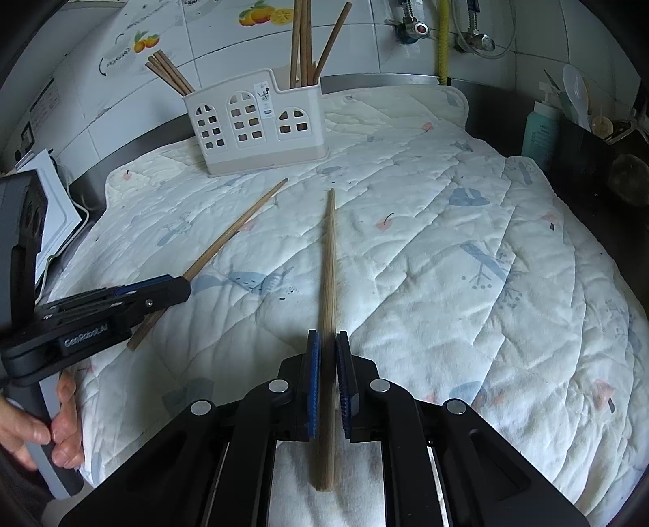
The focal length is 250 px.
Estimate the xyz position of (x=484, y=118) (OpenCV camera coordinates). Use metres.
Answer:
(0.327, -0.322, 0.354)

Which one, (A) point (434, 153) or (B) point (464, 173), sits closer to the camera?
(B) point (464, 173)

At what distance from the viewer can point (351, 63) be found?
32.1cm

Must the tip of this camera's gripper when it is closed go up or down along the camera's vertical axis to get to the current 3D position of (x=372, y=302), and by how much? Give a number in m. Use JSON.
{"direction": "up", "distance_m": 0.021}

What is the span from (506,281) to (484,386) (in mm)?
77

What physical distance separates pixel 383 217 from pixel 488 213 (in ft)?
0.327

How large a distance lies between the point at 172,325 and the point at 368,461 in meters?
0.150

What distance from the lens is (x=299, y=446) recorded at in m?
0.093

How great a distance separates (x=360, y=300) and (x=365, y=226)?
73mm

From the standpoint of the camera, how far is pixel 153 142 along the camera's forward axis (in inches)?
14.45

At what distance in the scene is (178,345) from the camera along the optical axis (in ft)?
0.459

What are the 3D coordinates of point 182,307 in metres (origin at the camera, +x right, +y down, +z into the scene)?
(-0.103, 0.023, 0.161)

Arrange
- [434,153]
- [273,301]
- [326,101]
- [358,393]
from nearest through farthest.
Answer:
[358,393] → [273,301] → [434,153] → [326,101]

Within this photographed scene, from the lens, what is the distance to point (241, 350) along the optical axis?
0.438ft

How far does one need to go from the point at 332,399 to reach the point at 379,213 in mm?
153

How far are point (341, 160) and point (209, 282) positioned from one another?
22.7 cm

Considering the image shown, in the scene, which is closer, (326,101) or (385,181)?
(385,181)

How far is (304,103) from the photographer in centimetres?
25.4

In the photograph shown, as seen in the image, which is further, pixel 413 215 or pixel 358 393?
pixel 413 215

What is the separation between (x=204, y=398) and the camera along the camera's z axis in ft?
0.367

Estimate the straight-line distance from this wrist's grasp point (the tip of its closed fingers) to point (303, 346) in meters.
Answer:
0.012

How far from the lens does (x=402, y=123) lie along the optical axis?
0.370 m

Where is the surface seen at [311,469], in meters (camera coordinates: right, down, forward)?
(-0.005, 0.085, 0.085)

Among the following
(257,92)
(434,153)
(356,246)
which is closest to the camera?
(356,246)

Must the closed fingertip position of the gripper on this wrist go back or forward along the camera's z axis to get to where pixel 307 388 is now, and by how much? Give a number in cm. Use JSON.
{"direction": "back", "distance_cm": 5.2}

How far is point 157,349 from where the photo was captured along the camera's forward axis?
0.139 meters

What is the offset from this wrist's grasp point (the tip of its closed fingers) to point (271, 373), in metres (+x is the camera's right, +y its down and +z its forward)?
(-0.028, 0.015, -0.008)
